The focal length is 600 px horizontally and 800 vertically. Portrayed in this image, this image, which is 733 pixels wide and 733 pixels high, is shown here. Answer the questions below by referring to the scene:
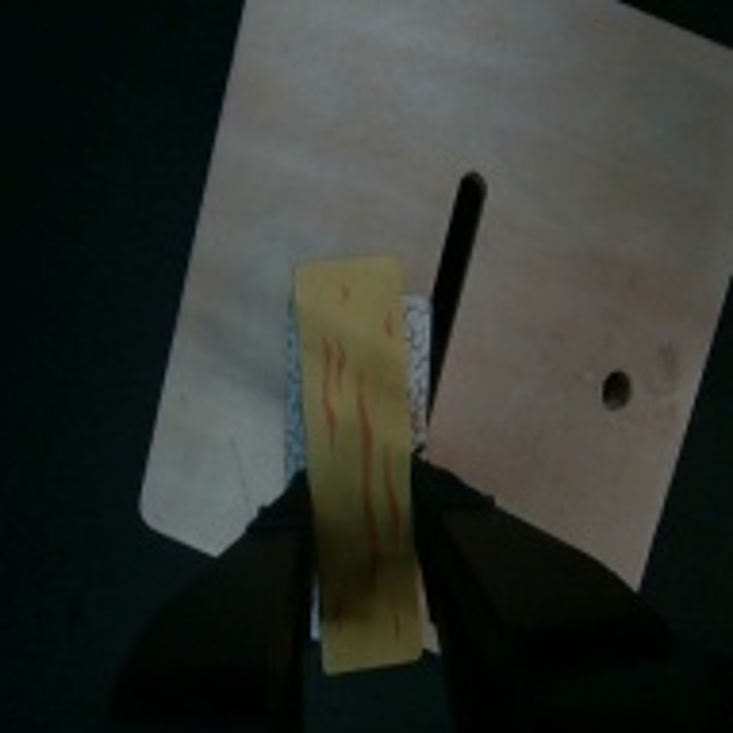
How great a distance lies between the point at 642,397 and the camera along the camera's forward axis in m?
0.198

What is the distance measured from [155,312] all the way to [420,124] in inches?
5.64

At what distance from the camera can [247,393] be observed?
0.202 m

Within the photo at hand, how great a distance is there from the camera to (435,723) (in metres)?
0.278

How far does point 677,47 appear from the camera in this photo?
0.192 m

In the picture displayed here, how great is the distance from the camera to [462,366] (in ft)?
0.653

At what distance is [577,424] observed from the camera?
19.9 centimetres

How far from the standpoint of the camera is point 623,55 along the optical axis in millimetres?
193

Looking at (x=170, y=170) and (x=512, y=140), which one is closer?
(x=512, y=140)

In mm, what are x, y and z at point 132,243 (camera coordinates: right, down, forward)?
(-106, -42, 272)

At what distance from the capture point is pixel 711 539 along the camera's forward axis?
10.66 inches

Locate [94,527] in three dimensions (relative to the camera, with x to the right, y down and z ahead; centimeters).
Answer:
(-13.1, 5.8, 28.2)

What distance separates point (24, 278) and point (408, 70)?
0.193m

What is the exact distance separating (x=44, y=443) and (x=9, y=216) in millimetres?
80

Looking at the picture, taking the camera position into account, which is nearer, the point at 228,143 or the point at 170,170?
the point at 228,143

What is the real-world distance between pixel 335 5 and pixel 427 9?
0.029 metres

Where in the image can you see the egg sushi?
(358,447)
